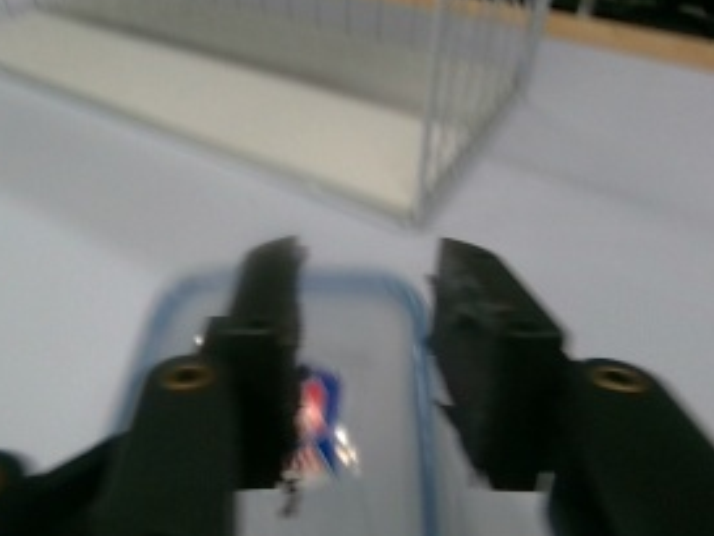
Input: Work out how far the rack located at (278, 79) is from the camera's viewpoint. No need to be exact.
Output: Roughly 36 centimetres from the viewpoint.
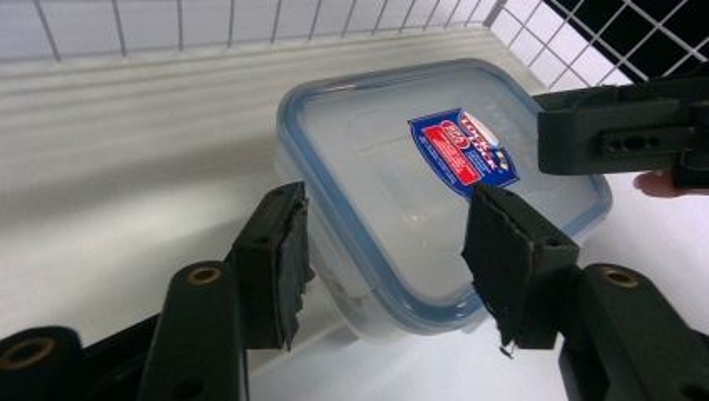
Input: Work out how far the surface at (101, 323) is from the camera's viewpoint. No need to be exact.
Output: Roughly 11 centimetres from the viewpoint.
